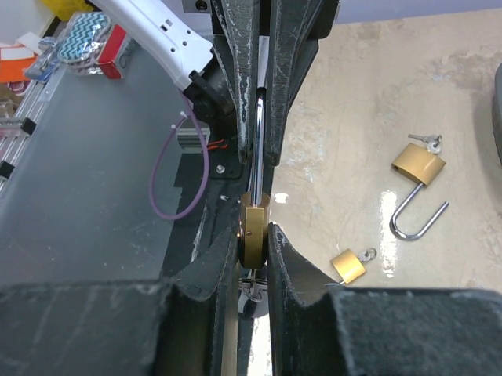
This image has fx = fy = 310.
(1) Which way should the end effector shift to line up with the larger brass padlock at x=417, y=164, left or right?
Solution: Right!
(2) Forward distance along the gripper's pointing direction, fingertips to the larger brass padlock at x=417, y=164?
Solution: Estimated 0.224 m.
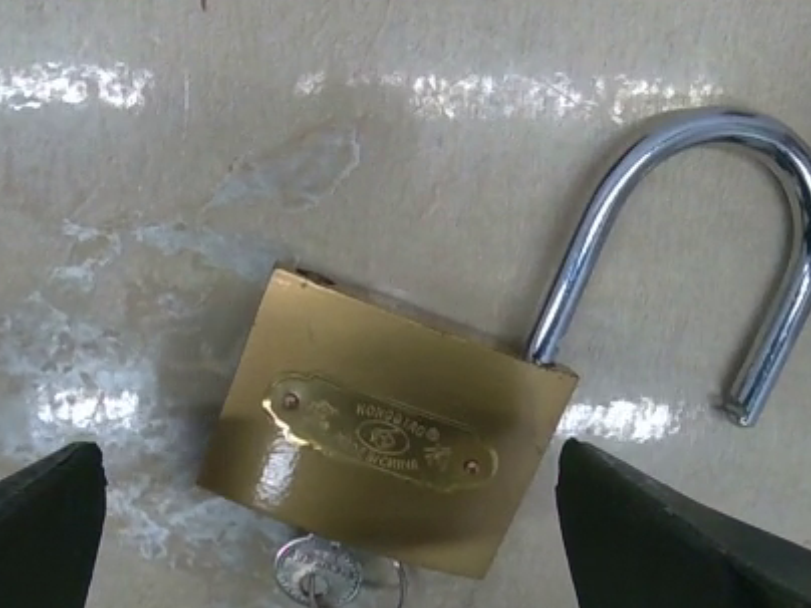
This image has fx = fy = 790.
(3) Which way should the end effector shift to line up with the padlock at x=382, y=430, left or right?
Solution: Right!
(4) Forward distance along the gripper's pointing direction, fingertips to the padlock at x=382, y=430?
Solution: Estimated 0.010 m.
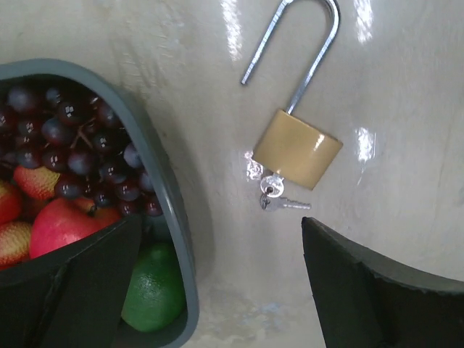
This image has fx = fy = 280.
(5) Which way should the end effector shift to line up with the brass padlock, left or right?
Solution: Right!
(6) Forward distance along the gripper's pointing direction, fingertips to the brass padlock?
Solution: Estimated 0.076 m.
